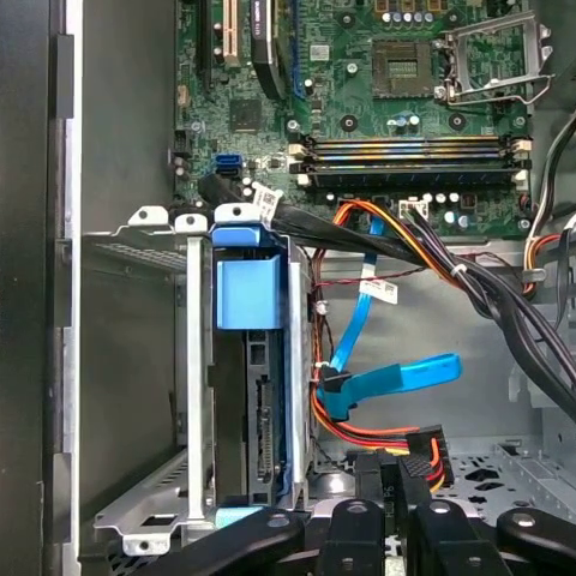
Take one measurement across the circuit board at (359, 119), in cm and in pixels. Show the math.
Real span ≈ 24.2 cm
Edges: (177, 119), (527, 119)
Apparent span = 527 - 177 = 350 px
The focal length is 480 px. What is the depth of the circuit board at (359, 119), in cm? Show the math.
Distance from the camera = focal length · real span / apparent span = 480 · 24.2 / 350 = 33.2 cm
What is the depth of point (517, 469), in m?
0.288
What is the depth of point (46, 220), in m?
0.165
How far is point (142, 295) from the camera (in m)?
0.279
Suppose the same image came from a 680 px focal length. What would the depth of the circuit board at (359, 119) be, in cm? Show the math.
Distance from the camera = focal length · real span / apparent span = 680 · 24.2 / 350 = 47.0 cm
